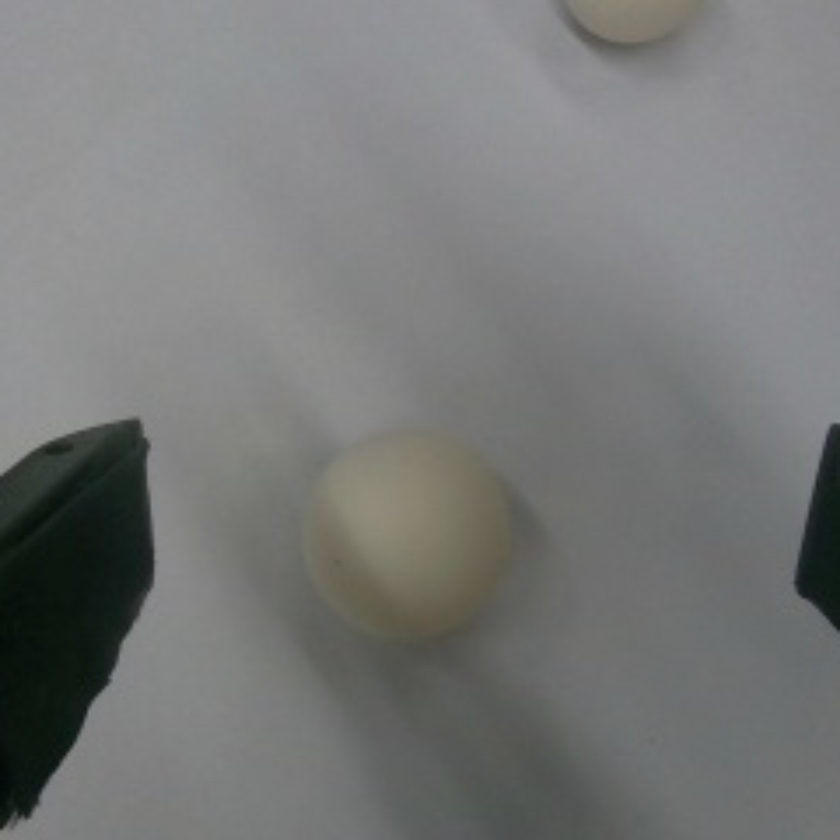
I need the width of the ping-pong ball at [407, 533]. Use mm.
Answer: 37 mm
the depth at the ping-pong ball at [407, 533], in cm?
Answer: About 13.2 cm.
